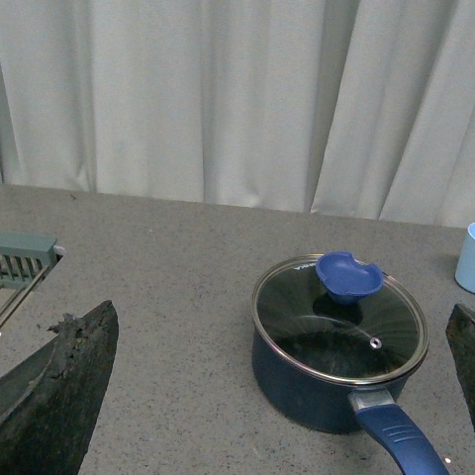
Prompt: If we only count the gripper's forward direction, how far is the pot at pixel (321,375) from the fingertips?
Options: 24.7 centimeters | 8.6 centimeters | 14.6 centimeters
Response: 14.6 centimeters

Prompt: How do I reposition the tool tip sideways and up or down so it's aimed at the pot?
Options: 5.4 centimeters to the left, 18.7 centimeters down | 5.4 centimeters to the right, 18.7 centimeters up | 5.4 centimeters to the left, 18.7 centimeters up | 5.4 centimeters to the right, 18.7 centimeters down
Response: 5.4 centimeters to the right, 18.7 centimeters down

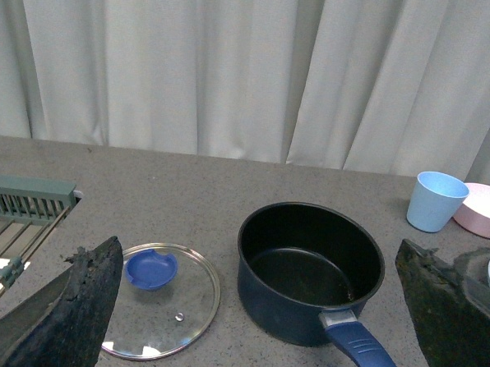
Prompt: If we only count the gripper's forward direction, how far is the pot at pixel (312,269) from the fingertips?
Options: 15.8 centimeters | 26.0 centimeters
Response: 26.0 centimeters

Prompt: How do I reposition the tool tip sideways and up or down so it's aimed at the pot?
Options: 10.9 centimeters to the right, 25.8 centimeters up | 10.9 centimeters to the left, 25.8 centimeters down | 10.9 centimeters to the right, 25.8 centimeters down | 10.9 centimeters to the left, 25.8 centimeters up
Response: 10.9 centimeters to the right, 25.8 centimeters down

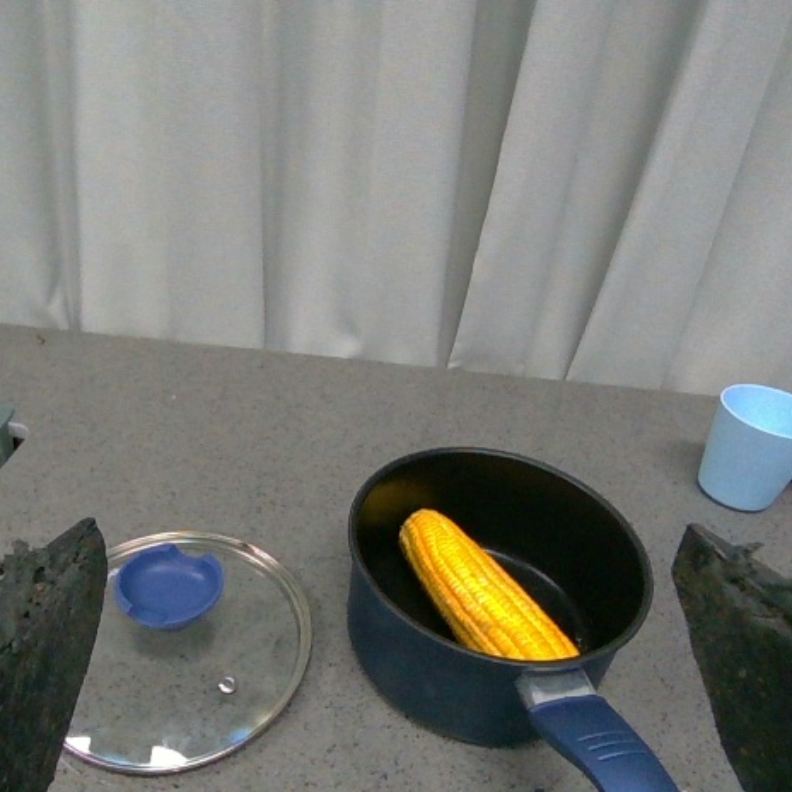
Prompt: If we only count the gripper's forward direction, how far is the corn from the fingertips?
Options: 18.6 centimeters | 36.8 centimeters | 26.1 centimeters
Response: 18.6 centimeters

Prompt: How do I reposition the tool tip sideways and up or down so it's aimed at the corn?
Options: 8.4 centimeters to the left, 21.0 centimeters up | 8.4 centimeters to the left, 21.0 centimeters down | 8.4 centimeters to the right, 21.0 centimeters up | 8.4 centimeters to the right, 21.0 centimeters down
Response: 8.4 centimeters to the right, 21.0 centimeters down

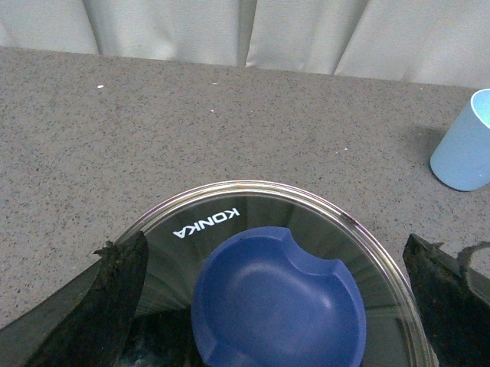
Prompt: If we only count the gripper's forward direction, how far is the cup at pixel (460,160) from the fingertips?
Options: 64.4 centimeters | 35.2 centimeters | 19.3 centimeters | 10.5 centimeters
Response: 19.3 centimeters

